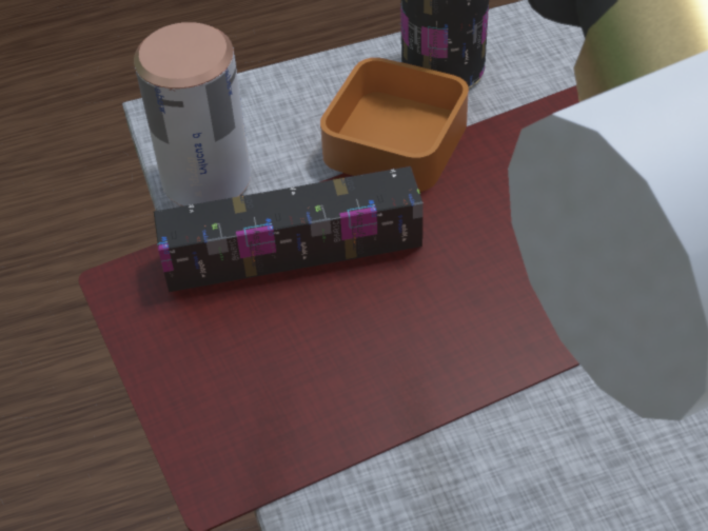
The distance from the camera to the can at pixel 194,112 is 30.2 inches.
Straight-line distance, the can at pixel 194,112 to the box at pixel 289,229: 3.9 inches.
The camera is separated from the tray at pixel 394,120 by 34.9 inches.
The camera is separated from the box at pixel 289,229 by 30.1 inches.
In camera coordinates, the spot at pixel 301,529 has a depth of 26.5 inches.
In this image, the depth of the spot at pixel 52,22 is roughly 85.9 inches.
